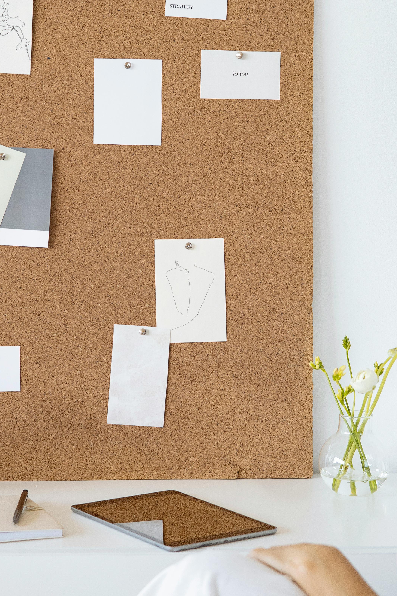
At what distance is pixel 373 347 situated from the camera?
1520 millimetres

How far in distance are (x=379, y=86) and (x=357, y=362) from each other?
1.39 ft

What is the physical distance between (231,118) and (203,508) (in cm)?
56

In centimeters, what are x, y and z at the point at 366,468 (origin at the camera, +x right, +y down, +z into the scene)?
(24, 24, 143)

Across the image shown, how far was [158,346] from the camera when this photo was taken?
1468mm

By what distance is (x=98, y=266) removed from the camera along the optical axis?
4.77 feet

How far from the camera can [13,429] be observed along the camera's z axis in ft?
4.78

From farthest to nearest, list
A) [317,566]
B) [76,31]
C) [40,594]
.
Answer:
[76,31] > [40,594] > [317,566]

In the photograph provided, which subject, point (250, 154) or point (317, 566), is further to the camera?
point (250, 154)

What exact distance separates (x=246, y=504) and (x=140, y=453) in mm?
194

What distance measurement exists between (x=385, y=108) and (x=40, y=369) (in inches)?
25.7

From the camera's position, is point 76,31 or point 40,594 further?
point 76,31

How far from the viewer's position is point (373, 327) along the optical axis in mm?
1519

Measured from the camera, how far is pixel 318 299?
59.3 inches

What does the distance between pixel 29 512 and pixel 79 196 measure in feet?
1.50

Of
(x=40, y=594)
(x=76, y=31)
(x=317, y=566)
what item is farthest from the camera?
(x=76, y=31)

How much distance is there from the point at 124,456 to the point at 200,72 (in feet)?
1.90

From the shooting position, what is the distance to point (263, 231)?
1.46m

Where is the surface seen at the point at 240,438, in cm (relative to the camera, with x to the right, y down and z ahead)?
(6, 21, 148)

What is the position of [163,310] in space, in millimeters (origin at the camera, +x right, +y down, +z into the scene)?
(-52, 18, 1465)

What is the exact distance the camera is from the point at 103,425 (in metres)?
1.47

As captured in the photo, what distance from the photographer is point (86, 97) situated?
4.69 ft

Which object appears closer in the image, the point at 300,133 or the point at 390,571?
the point at 390,571
